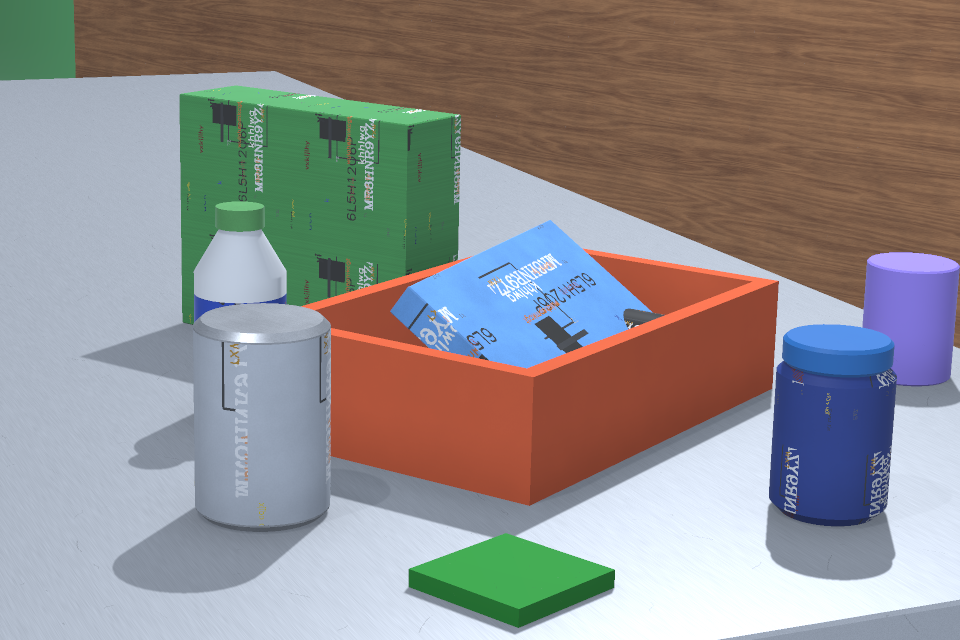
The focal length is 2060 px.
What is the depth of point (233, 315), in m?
1.115
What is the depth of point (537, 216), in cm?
194.4
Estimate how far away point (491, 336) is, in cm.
124.1
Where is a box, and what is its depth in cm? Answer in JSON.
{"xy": [321, 185], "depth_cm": 142.8}
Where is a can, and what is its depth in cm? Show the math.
Position in the image: (262, 416)
Endpoints: (262, 303), (262, 531)
Size in the image = 531 - 303 = 228 px
Real size ~ 12.5 cm
Distance = focal length * real size / size in the image = 2060 * 12.5 / 228 = 112.9 cm
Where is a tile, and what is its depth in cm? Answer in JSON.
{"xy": [511, 579], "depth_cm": 102.2}
